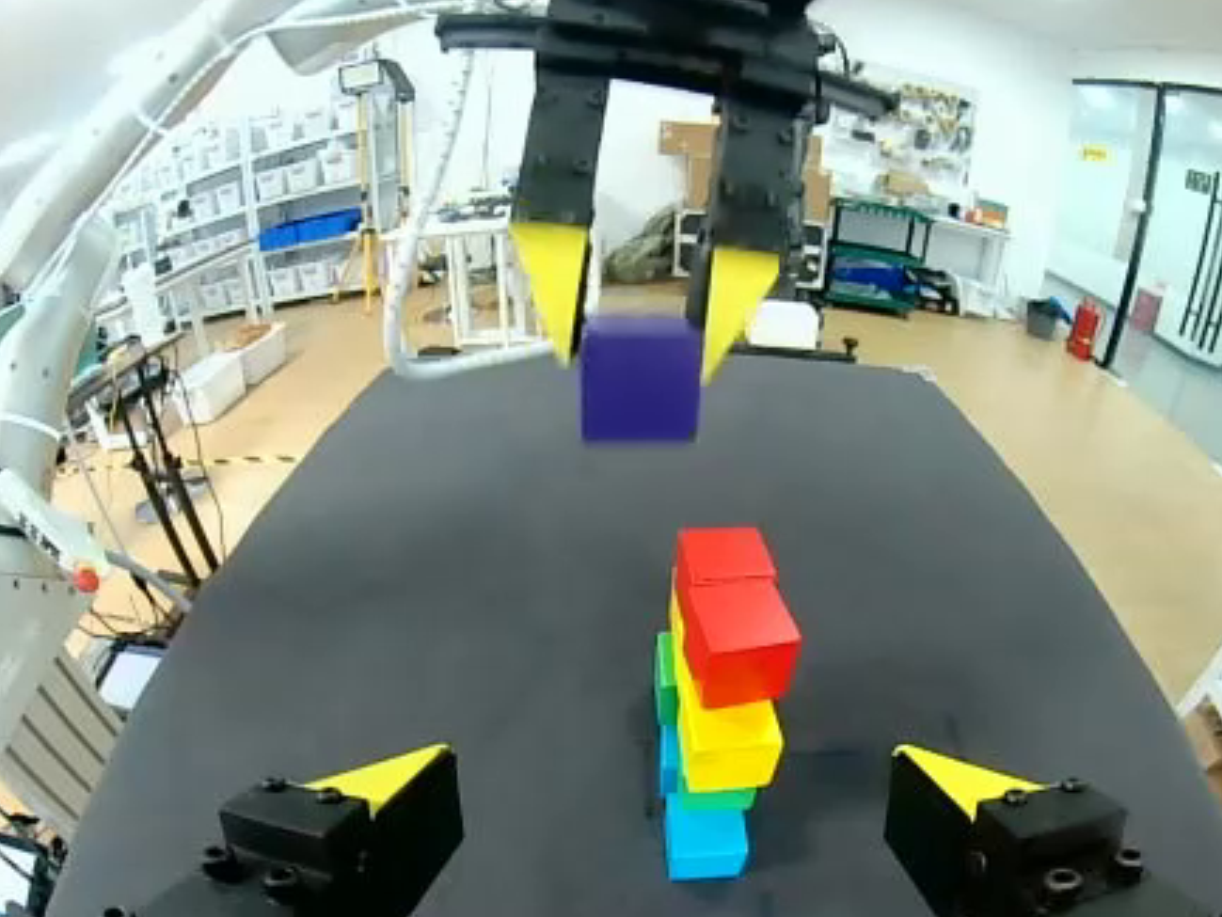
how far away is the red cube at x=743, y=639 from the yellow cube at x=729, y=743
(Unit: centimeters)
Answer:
3.7cm
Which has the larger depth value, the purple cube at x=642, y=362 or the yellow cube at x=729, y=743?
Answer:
The yellow cube
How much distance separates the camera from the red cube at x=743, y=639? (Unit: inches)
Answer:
7.4in
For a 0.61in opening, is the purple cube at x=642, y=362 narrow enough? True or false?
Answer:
False
